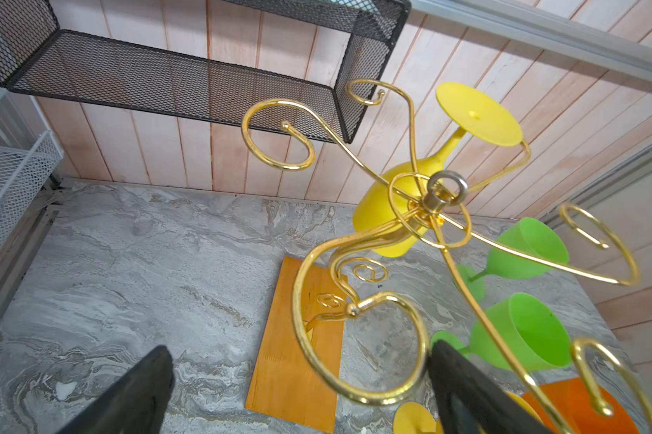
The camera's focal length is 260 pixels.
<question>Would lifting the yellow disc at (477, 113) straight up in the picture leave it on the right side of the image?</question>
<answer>Yes</answer>
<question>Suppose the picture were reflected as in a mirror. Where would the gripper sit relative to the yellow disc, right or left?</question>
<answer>Right</answer>
